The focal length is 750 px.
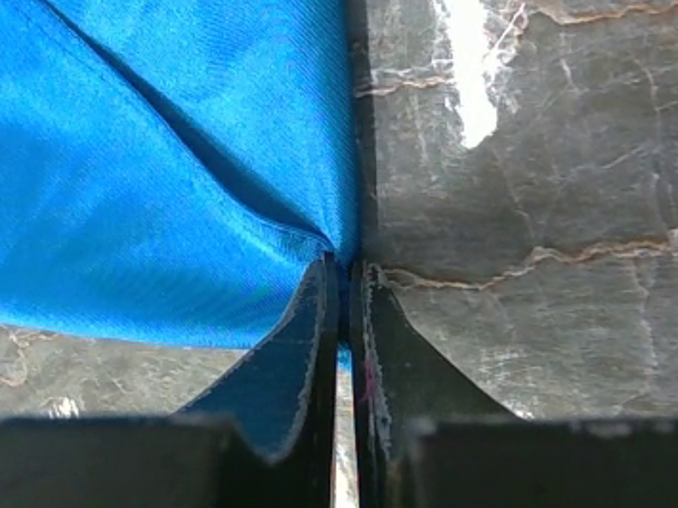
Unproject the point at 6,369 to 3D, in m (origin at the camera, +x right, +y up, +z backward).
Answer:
(-0.106, -0.037, -0.246)

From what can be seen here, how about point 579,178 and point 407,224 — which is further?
point 407,224

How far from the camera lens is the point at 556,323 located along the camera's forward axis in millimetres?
137

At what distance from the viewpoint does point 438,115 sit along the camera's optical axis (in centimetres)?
13.0

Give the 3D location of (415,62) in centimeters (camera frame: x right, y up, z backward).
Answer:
(1.3, 3.3, -12.7)

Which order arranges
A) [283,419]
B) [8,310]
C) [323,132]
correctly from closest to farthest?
[283,419], [323,132], [8,310]

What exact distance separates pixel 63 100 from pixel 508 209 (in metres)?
0.099

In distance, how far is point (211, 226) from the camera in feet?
0.510

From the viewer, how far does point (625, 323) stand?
130mm

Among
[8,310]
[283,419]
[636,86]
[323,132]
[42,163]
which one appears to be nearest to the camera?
[283,419]

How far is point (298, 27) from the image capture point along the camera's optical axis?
12.6 cm

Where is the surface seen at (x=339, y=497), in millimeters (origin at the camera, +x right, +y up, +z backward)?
(0, -24, -78)

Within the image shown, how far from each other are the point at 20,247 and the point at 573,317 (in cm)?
13.7

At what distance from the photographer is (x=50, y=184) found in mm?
177

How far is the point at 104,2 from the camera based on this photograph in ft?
0.478

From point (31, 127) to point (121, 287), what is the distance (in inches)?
1.68

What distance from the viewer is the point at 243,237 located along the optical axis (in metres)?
0.152

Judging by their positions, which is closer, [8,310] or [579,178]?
[579,178]

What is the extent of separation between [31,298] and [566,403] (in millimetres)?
133

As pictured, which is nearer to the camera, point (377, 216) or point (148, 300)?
point (377, 216)

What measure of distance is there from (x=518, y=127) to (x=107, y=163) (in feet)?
0.297

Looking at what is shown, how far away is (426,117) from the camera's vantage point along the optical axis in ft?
0.430
